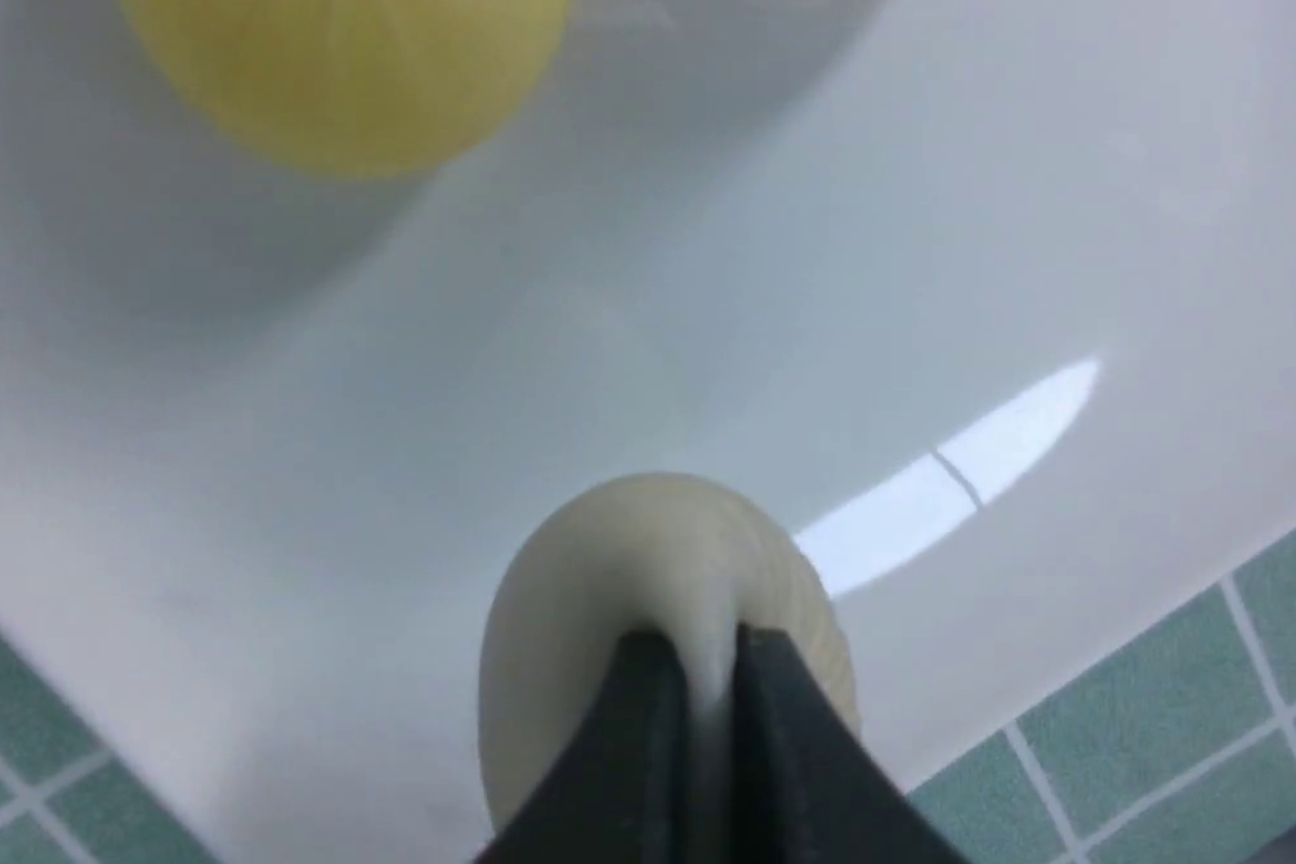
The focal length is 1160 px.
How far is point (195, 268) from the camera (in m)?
0.167
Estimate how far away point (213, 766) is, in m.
0.180
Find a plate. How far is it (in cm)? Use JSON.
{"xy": [978, 196], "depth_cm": 19.0}
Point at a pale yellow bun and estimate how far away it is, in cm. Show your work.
Position in the image: (334, 40)
Edge pixels: (150, 57), (552, 57)
Size in the image = 552 - 150 = 402 px
Real size ≈ 4.4 cm
Depth = focal length · real size / size in the image = 1160 · 4.4 / 402 = 12.7 cm
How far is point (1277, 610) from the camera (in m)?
0.228
